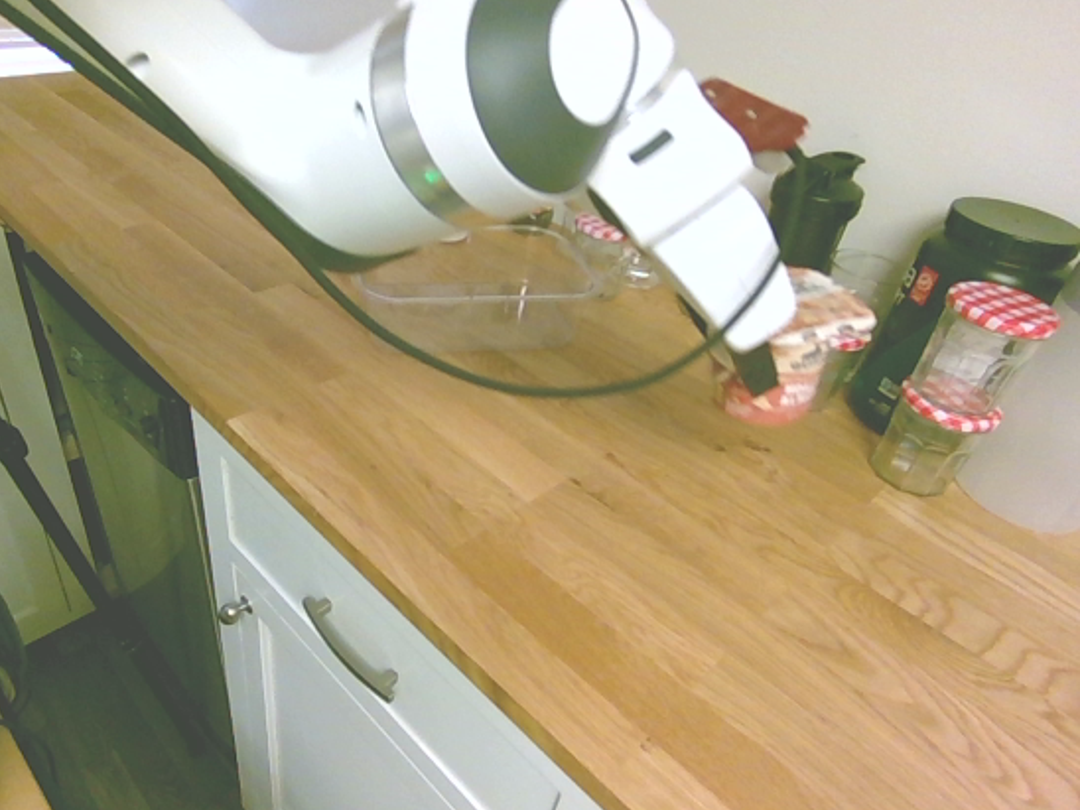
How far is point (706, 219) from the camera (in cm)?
35.9
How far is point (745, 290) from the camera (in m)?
0.368
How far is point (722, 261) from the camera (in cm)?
36.0
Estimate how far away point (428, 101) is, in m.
0.285
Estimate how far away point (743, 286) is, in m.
0.367
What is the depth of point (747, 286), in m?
0.367
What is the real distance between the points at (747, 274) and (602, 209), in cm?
7.7
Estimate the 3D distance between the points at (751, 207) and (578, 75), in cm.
11.1
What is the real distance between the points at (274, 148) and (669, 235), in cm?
18.7
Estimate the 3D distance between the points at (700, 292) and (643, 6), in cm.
13.4
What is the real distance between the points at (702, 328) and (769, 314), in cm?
15.5
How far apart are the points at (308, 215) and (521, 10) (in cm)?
13.6
